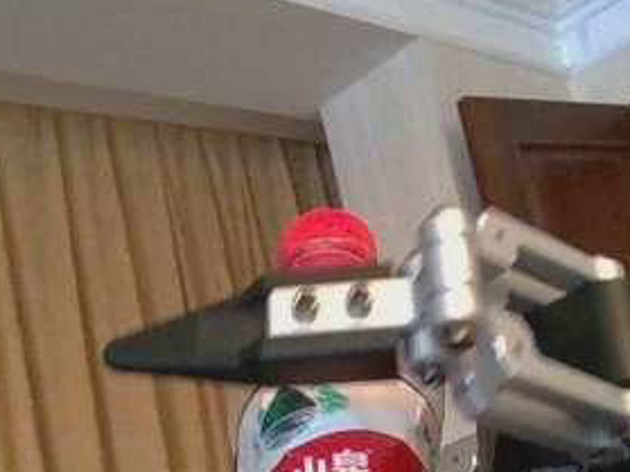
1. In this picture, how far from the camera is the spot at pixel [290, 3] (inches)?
Roughly 86.0 in
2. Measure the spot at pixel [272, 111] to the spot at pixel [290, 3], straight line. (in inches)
Roughly 24.1 in
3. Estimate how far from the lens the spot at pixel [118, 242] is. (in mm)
Roughly 2606 mm
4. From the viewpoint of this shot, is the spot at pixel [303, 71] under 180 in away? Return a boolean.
True
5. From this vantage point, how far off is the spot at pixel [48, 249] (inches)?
Roughly 96.7 in
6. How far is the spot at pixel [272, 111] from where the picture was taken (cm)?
Roughly 276.5 cm
